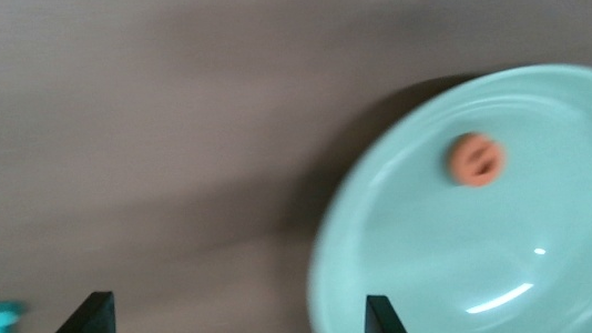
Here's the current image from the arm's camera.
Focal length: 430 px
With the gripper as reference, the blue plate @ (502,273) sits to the right.
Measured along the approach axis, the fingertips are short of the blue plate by 73 millimeters.
